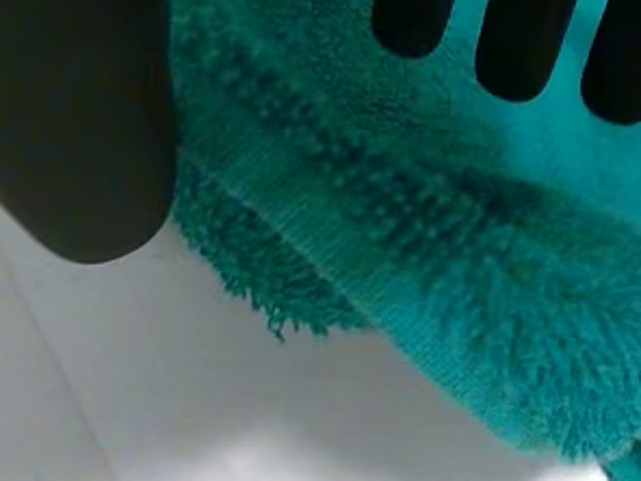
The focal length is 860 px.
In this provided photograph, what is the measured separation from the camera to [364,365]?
15.6 cm

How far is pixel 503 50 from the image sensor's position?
0.153 m

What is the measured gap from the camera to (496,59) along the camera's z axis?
0.154 meters

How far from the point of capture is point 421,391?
16.1 cm
